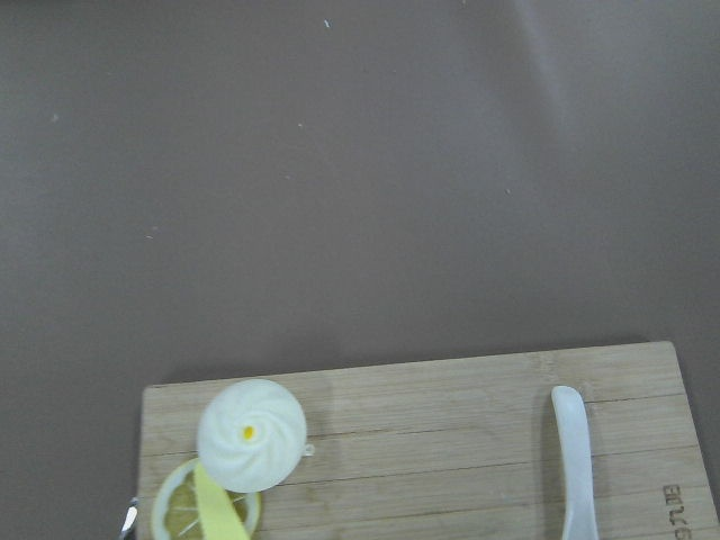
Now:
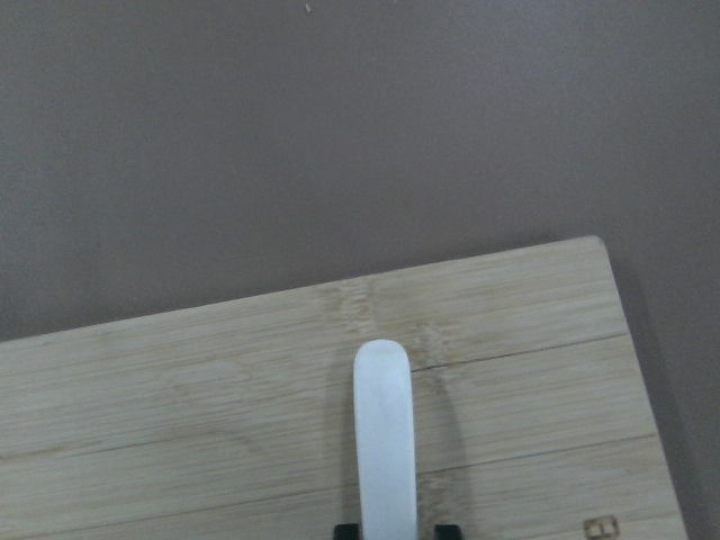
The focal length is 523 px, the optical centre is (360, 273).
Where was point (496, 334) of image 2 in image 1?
[620, 388]
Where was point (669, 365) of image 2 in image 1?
[701, 412]
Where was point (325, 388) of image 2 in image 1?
[532, 409]
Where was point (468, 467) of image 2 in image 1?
[606, 455]
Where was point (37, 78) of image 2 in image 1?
[343, 208]
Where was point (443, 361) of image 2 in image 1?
[593, 400]
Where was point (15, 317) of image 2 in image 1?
[338, 353]
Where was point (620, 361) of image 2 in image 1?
[681, 407]
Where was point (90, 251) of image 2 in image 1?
[382, 318]
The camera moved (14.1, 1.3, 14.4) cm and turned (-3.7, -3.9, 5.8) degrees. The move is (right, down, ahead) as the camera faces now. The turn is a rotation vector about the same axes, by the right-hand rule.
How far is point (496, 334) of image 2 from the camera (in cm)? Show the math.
In image 1: (620, 388)
Lens distortion: small
Corrected for the turn = (620, 388) rotated by (3.7, 3.9, -5.8) degrees = (672, 327)
Shift in x = 672 - 496 = 176 px
Pixels from centre = 672 - 360 = 312 px
Depth = (focal length · move right - pixels from centre · move ahead) / shift = (523 · 14.1 - 312 · 14.4) / 176 = (7374.3 - 4492.8) / 176 = 2881.5 / 176 = 16.4 cm
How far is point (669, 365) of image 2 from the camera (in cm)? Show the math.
In image 1: (701, 412)
Lens distortion: small
Corrected for the turn = (701, 412) rotated by (3.7, 3.9, -5.8) degrees = (760, 344)
Shift in x = 760 - 669 = 91 px
Pixels from centre = 760 - 360 = 400 px
Depth = (focal length · move right - pixels from centre · move ahead) / shift = (523 · 14.1 - 400 · 14.4) / 91 = (7374.3 - 5760) / 91 = 1614.3 / 91 = 17.7 cm
